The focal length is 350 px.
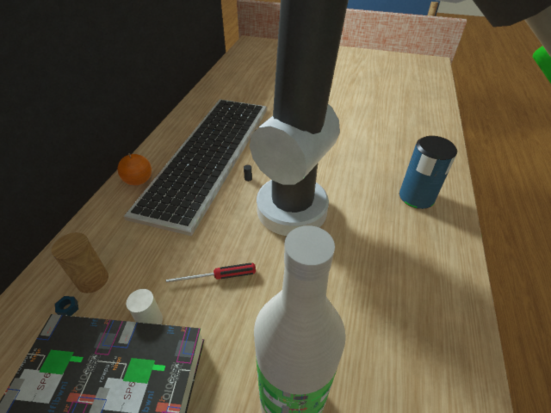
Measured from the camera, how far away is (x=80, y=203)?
75.3cm

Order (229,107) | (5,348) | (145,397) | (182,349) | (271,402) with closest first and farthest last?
(271,402) → (145,397) → (182,349) → (5,348) → (229,107)

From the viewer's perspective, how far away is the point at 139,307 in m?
0.449

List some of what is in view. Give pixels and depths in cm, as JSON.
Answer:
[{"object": "bottle", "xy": [300, 329], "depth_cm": 24.9}, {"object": "nut", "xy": [65, 302], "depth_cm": 50.9}, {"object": "cylinder", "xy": [144, 307], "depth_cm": 44.9}]

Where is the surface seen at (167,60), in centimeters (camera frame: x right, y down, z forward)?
(-29.8, -40.2, 97.0)

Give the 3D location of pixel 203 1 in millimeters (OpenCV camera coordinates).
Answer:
(-225, -643, 1101)

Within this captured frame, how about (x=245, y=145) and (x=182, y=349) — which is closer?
(x=182, y=349)

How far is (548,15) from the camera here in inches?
9.18

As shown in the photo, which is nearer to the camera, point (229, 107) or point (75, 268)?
point (75, 268)

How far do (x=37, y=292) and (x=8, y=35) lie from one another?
39.4cm

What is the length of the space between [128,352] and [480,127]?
8.125ft

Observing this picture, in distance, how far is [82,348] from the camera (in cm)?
43.5

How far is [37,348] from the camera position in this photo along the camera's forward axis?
434mm

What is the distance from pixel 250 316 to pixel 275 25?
1052 mm

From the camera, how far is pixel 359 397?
0.427 metres

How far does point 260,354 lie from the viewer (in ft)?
0.912

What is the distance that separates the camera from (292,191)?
0.563 metres

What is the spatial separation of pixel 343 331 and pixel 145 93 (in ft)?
2.717
